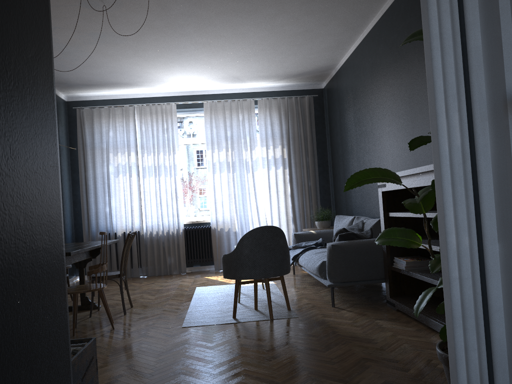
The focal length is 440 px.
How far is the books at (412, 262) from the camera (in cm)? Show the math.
Edge pixels: (394, 261), (428, 263)
Physical size ≈ 29.5 cm
Size in the image = sqrt((428 - 394)^2 + (263 - 261)^2) = 34 px
Depth = focal length * physical size / size in the image = 440 * 29.5 / 34 = 381.8 cm
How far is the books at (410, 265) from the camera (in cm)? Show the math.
Edge pixels: (393, 264), (428, 266)
Physical size ≈ 29.3 cm
Size in the image = sqrt((428 - 393)^2 + (266 - 264)^2) = 35 px
Depth = focal length * physical size / size in the image = 440 * 29.3 / 35 = 368.3 cm
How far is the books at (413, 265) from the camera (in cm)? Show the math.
Edge pixels: (394, 264), (428, 266)
Physical size ≈ 28.8 cm
Size in the image = sqrt((428 - 394)^2 + (266 - 264)^2) = 34 px
Depth = focal length * physical size / size in the image = 440 * 28.8 / 34 = 372.7 cm
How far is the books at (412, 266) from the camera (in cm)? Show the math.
Edge pixels: (392, 265), (428, 267)
Physical size ≈ 29.9 cm
Size in the image = sqrt((428 - 392)^2 + (267 - 265)^2) = 36 px
Depth = focal length * physical size / size in the image = 440 * 29.9 / 36 = 365.4 cm
